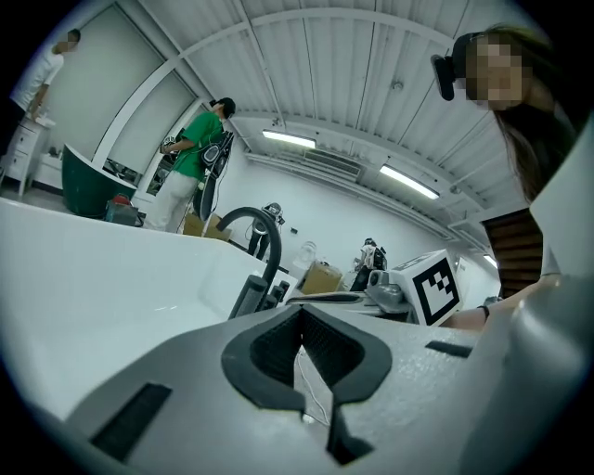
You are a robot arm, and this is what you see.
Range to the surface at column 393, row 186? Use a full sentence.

The estimated depth of the surface at column 393, row 186 from the camera is 2818 millimetres.

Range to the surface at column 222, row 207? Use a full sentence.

The estimated depth of the surface at column 222, row 207 from the camera is 3852 millimetres.

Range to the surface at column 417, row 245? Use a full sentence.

The estimated depth of the surface at column 417, row 245 from the camera is 2986 millimetres.

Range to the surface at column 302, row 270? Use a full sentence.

The estimated depth of the surface at column 302, row 270 from the camera is 2612 millimetres.

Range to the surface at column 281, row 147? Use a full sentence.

The estimated depth of the surface at column 281, row 147 from the camera is 3371 millimetres.

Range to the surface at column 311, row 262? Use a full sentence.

The estimated depth of the surface at column 311, row 262 from the camera is 3030 millimetres.

